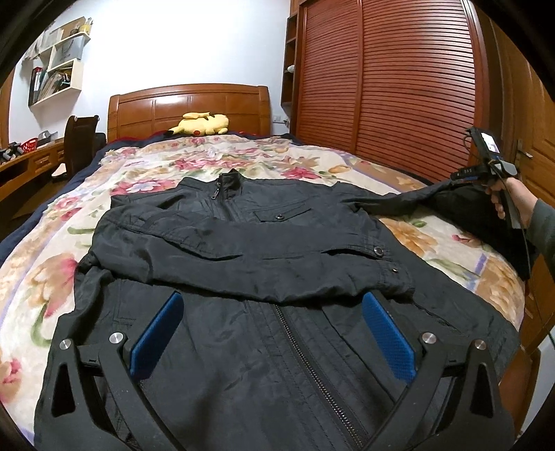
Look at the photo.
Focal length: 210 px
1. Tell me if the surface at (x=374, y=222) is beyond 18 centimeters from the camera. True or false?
True.
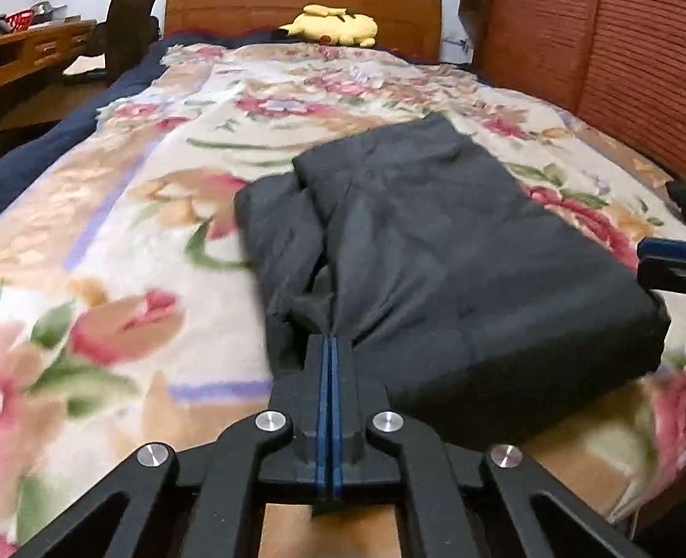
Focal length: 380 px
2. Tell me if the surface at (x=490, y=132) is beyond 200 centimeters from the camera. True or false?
False.
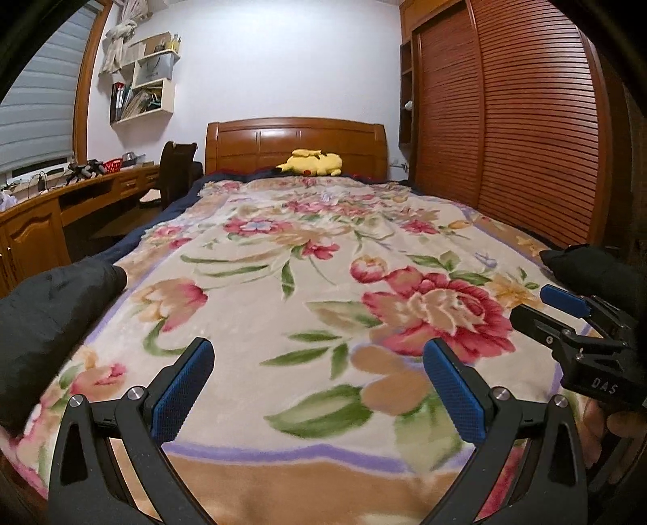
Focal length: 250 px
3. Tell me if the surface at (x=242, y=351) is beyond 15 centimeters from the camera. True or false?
True.
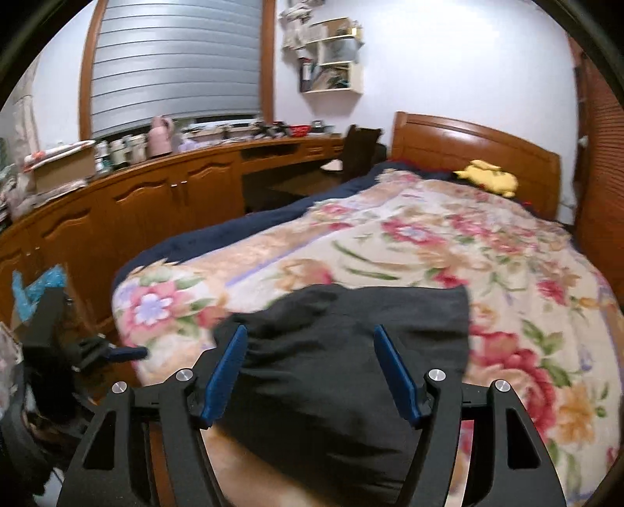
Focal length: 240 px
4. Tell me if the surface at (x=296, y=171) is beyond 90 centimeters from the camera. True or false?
True.
